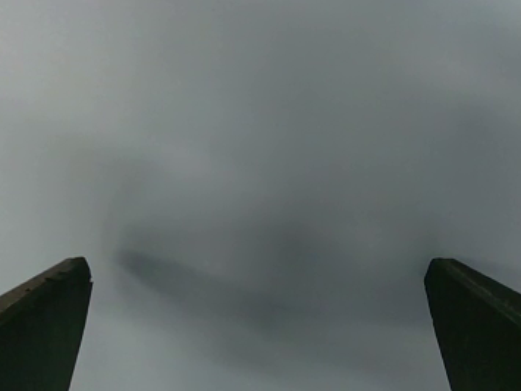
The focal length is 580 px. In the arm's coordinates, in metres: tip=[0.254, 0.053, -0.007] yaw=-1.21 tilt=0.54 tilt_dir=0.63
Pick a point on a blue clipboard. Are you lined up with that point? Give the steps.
Blue clipboard: at (304, 50)
Where the gripper would land: (263, 261)
Offset right in the image ≈ 0.010 m
Offset up in the image ≈ 0.056 m
Image right, in the arm's axes = (cos(yaw), sin(yaw)) = (cos(-1.21), sin(-1.21)) = (0.353, -0.936)
Image up, in the arm's axes = (-sin(yaw), cos(yaw)) = (0.936, 0.353)
Move = offset right · image right + offset up · image up = 0.010 · (0.353, -0.936) + 0.056 · (0.936, 0.353) = (0.056, 0.010) m
Goal = tip + move = (0.254, 0.053) + (0.056, 0.010) = (0.310, 0.063) m
Length of the move = √(0.056² + 0.010²) = 0.057 m
Lined up (within 0.02 m)? 0.057 ≥ 0.02, so no
